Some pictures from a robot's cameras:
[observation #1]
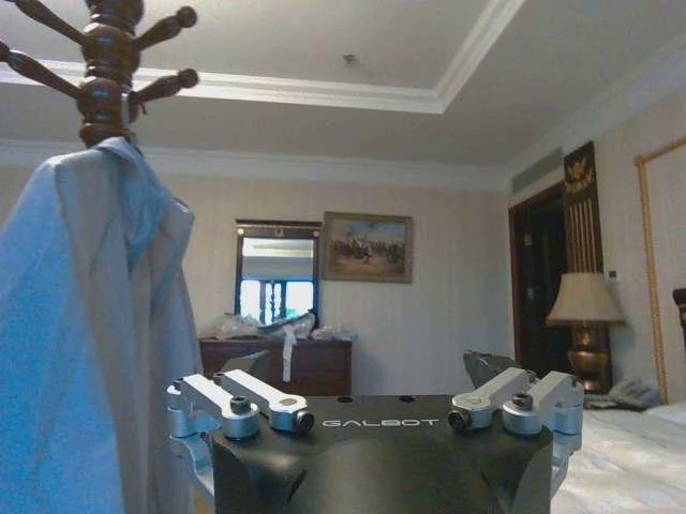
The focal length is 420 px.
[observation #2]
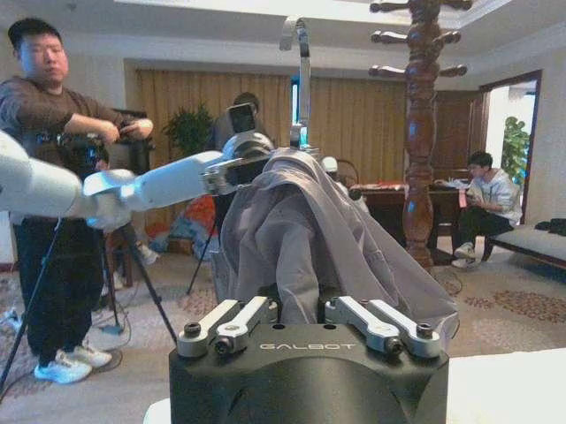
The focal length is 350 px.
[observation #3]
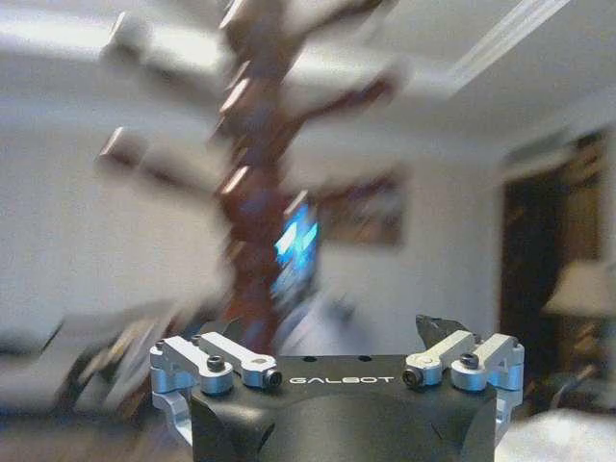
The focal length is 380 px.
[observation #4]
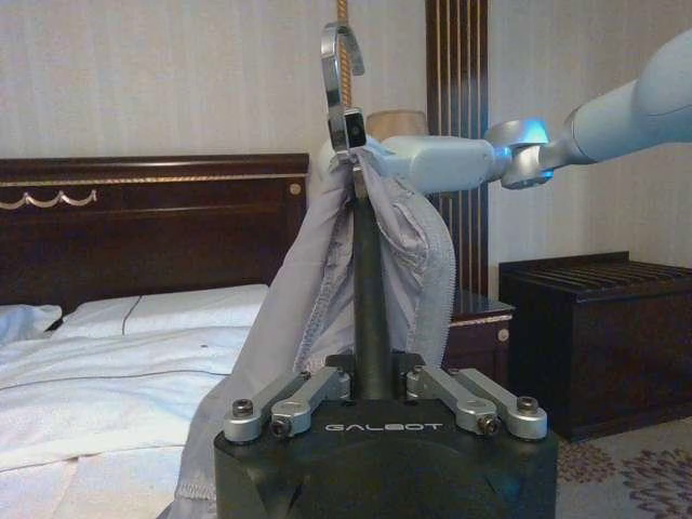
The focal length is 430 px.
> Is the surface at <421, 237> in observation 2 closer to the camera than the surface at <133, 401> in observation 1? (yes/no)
no
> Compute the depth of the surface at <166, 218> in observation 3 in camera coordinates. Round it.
3.0m
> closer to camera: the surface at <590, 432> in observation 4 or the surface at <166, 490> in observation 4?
the surface at <166, 490> in observation 4
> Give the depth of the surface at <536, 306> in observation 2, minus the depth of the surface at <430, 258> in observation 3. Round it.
-0.8m
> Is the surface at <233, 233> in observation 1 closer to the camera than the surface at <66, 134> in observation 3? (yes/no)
no
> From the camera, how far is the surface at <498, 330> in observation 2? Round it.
2.3m
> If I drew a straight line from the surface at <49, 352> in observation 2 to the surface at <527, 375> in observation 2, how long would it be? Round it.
2.0m
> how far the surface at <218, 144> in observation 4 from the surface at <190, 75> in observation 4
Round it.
0.3m
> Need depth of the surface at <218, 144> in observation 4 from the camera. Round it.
1.7m
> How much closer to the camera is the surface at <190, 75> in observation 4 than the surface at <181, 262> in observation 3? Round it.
1.3m
